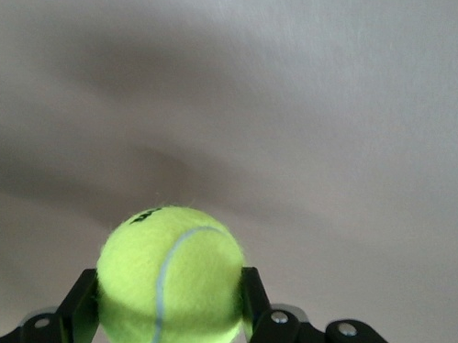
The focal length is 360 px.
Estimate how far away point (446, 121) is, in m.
0.21
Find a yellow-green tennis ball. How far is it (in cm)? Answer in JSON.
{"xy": [170, 265], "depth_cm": 12.4}
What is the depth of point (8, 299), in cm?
26.9
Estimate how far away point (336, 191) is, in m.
0.23
